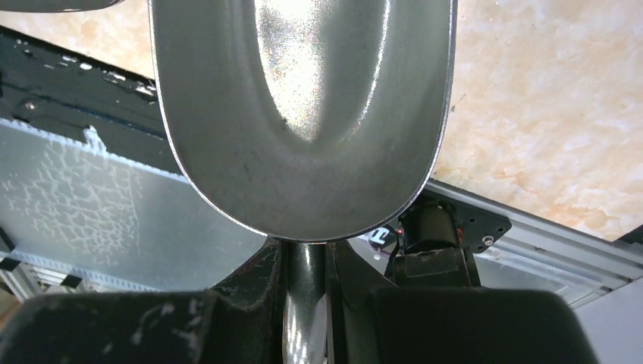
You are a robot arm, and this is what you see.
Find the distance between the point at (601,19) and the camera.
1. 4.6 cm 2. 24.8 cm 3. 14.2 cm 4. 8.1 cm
2
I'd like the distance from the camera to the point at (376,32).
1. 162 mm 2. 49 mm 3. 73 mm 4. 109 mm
4
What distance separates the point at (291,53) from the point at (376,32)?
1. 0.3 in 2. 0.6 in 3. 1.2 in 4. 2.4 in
3
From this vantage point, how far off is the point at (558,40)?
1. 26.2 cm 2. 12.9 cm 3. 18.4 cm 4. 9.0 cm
1
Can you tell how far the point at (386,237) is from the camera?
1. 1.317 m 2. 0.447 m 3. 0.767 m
2
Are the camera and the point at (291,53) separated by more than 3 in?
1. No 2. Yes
2
